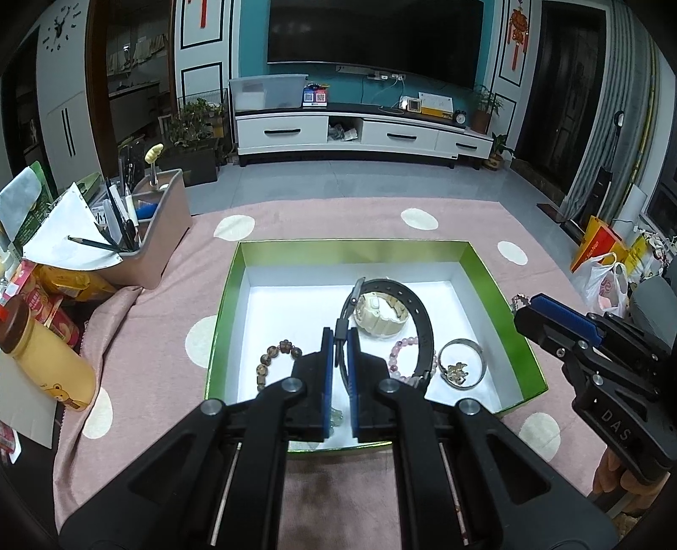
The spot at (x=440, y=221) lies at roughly 18.3 in from the camera.
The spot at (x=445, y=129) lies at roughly 65.3 in from the camera.
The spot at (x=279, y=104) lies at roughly 55.3 in from the camera.
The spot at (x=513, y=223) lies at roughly 19.7 in from the camera.
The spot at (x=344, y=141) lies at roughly 65.2 in from the camera.
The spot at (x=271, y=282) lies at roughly 12.2 in from the camera.
